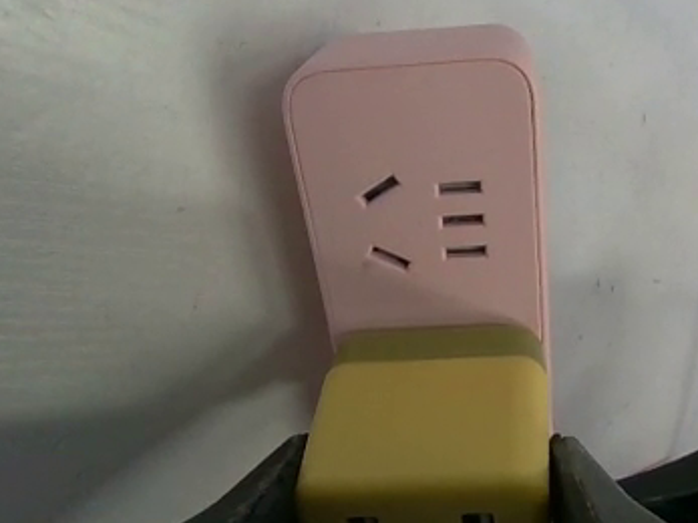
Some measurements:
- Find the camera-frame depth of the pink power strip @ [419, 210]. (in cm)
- 14.0 cm.
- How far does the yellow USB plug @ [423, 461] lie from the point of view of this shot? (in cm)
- 12.2 cm.
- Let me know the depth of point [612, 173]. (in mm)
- 272 mm.
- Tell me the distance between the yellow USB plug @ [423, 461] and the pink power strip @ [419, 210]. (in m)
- 0.045 m.
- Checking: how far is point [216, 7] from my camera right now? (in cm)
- 14.2 cm.
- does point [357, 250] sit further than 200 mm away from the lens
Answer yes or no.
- No.
